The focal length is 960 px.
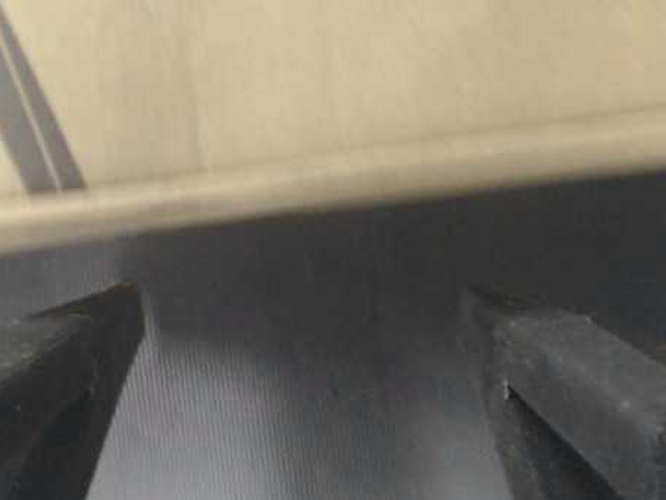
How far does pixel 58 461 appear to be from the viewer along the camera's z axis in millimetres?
126

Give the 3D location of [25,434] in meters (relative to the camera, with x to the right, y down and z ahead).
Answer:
(-0.035, 0.021, 0.108)

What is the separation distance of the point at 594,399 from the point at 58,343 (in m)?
0.064

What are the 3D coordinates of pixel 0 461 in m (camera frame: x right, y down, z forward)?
(-0.036, 0.023, 0.102)

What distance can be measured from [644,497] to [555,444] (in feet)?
0.125

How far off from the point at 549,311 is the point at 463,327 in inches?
0.91

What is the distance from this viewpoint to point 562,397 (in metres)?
0.110

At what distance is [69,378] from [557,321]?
0.065 meters

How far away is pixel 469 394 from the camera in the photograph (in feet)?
0.605

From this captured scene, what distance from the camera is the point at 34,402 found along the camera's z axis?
11.0cm

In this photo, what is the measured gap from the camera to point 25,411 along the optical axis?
108mm

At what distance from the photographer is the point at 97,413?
5.32 inches

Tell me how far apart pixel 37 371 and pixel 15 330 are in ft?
0.046

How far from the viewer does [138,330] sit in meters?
0.156

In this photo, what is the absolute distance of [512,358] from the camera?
129 mm

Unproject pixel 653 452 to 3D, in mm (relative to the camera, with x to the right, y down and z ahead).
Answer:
(29, 18, 87)

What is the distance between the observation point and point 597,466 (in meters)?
0.101
